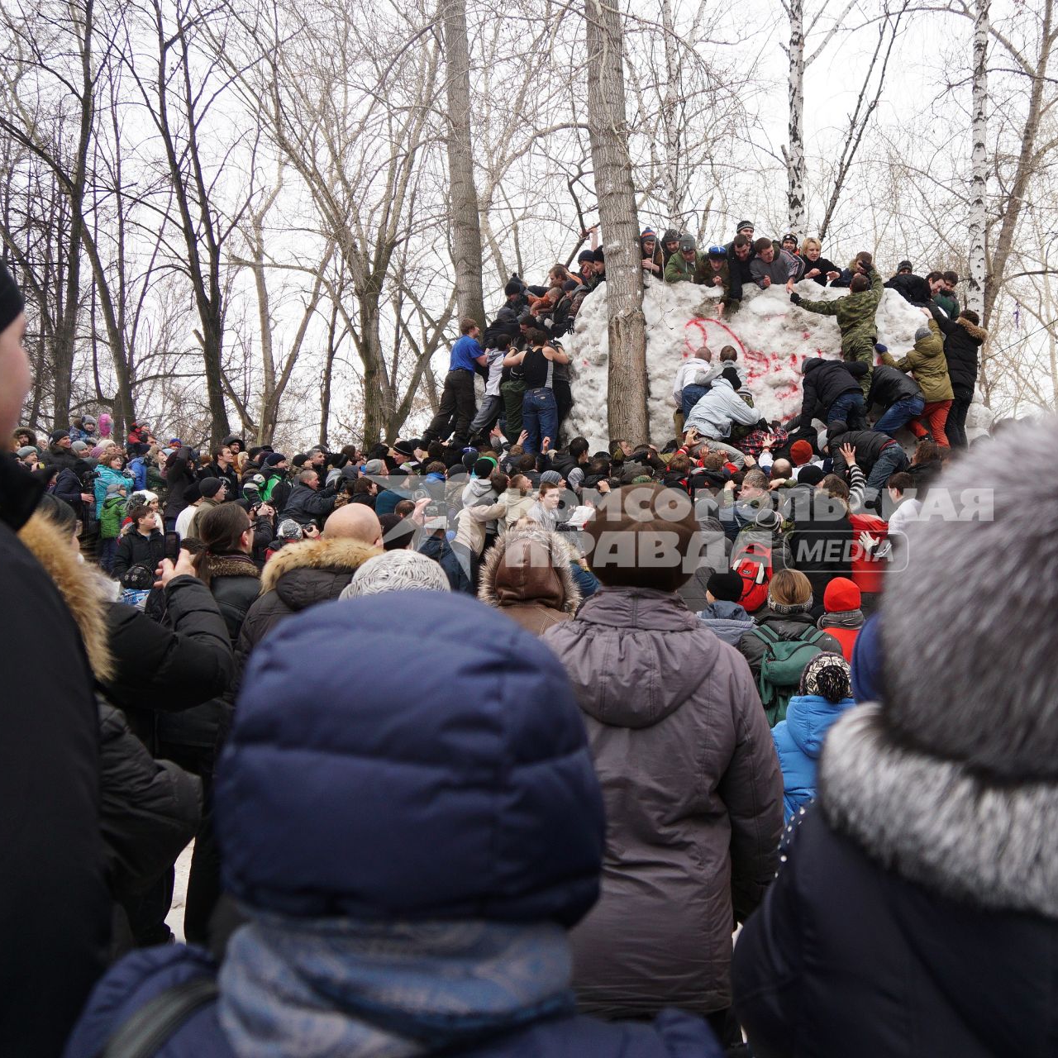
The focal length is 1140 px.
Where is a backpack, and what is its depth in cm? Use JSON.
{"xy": [783, 669], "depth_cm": 351.0}
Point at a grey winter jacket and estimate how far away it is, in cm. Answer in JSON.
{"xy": [667, 803], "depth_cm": 213.3}
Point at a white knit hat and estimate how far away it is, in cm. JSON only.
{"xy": [396, 575], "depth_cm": 287.7}
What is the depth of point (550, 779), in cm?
117.4
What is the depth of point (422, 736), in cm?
114.0
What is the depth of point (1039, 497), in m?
1.310
